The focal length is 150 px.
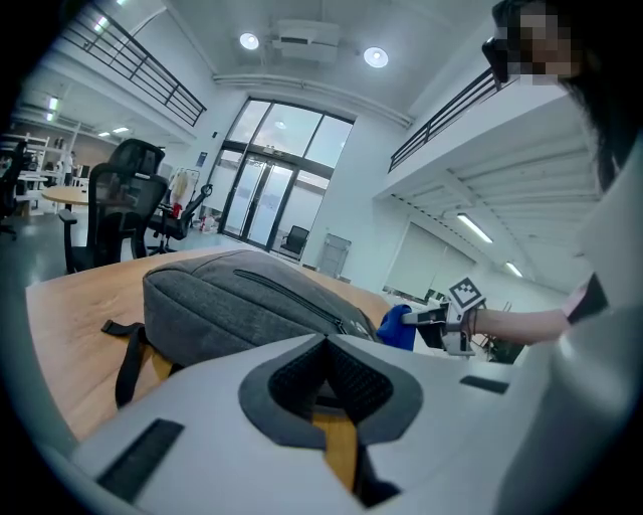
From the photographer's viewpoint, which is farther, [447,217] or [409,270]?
[409,270]

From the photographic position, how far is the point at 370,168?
346.5cm

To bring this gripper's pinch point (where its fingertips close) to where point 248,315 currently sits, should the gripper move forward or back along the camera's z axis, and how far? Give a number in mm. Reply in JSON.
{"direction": "forward", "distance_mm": 45}

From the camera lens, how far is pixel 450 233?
3757 millimetres

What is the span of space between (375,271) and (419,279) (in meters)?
1.480

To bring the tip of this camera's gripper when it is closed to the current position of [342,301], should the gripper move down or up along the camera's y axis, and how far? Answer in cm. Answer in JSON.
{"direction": "down", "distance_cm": 4.0}

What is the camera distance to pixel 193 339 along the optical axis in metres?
0.122

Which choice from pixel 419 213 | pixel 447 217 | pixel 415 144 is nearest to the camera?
pixel 415 144

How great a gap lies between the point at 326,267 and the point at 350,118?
4.299 m

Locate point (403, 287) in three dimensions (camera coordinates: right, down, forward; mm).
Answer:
(2298, 829, 4029)

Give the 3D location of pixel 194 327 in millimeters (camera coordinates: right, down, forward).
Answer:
(-138, 74, 126)

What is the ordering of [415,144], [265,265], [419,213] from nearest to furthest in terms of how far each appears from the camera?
[265,265], [415,144], [419,213]

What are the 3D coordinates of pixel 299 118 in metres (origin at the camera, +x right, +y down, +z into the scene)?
(-0.679, -4.072, 3.455)

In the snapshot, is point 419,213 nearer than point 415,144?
No

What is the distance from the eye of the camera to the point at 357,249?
3.781m

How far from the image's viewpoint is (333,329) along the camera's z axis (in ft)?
0.668

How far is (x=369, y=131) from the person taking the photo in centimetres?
329.6

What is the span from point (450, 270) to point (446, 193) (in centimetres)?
296.3

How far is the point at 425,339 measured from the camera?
1.020ft

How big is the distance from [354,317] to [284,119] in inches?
211.99

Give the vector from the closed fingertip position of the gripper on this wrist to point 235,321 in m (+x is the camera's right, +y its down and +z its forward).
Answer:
(-0.103, 0.015, 0.035)

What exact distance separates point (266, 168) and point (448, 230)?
557.2 centimetres

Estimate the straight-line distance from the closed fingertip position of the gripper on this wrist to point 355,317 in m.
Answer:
0.226

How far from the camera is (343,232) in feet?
12.189

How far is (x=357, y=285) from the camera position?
12.827 feet

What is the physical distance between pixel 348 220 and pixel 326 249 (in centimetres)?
91.2

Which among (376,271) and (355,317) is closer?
(355,317)
